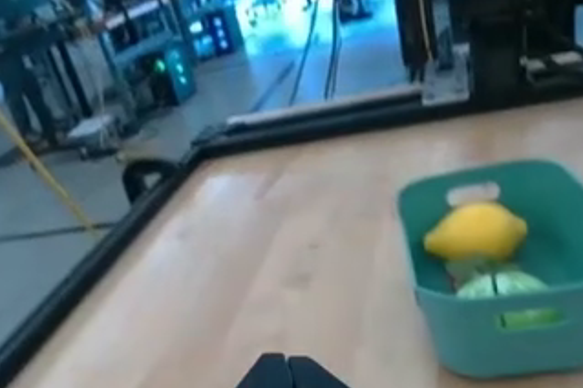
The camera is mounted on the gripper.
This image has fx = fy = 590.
How long is the yellow lemon @ x=479, y=231 please in cm? Leave out the unit.

5.6

Ignore everything else; how wide is the yellow lemon @ x=479, y=231 in cm? Leave out the unit.

3.4

Please tell me the depth of the yellow lemon @ x=479, y=231 as seen from the camera. [cm] Leave out the unit.

37.1

